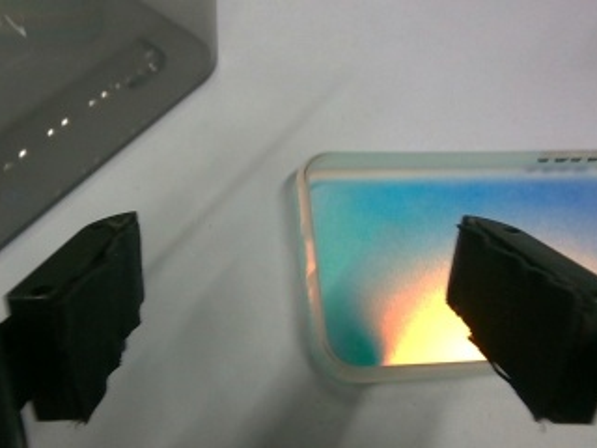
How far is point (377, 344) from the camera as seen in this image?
0.410ft

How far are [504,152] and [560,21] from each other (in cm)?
9.4

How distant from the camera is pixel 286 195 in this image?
0.144 m

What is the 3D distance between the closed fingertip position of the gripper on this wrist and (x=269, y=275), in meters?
0.020

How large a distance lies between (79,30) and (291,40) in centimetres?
9.2

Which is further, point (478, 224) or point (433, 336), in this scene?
point (433, 336)

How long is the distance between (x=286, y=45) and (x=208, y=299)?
0.118 metres

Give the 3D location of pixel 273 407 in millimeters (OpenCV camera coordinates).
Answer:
(-7, 51, 112)

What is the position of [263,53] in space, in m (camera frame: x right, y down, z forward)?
(-0.015, -0.074, 0.174)

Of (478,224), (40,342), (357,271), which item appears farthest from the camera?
(357,271)

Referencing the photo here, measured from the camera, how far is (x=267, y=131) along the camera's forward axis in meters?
0.155

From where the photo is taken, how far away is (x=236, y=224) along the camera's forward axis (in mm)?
136

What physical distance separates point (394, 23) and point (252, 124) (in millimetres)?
91

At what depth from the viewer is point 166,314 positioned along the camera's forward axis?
0.391ft

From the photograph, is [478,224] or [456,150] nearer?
[478,224]

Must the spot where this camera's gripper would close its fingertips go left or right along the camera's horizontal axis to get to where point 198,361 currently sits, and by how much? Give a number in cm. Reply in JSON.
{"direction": "left", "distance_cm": 2.7}

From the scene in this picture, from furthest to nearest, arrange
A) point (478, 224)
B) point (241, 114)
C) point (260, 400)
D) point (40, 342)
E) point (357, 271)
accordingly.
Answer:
point (241, 114), point (357, 271), point (260, 400), point (478, 224), point (40, 342)

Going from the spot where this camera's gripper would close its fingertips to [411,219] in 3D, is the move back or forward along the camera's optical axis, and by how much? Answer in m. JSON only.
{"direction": "forward", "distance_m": 0.032}

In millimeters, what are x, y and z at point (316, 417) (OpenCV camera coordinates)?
(5, 54, 113)

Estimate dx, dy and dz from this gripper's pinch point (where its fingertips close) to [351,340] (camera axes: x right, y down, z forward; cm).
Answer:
(1.7, 2.8, 1.0)

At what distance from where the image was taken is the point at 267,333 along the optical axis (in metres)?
0.121

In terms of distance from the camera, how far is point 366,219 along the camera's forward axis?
0.144 metres

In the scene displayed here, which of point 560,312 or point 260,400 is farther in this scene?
point 260,400

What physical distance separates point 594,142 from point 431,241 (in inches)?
3.51

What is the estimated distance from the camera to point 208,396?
11.1 centimetres

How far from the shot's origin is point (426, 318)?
0.430ft

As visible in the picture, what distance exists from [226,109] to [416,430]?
12.7 centimetres
